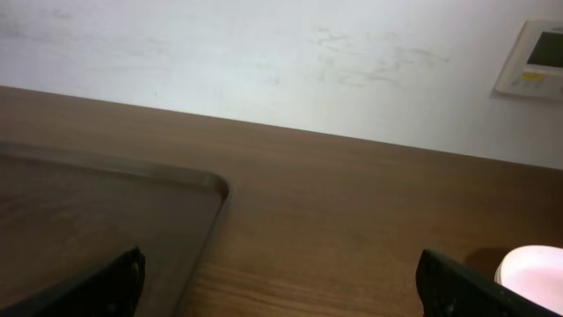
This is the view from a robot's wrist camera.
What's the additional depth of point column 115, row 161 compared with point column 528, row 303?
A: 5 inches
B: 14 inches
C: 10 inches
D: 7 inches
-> B
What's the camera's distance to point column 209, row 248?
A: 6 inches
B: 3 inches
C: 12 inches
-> C
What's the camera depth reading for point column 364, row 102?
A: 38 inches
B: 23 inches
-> B
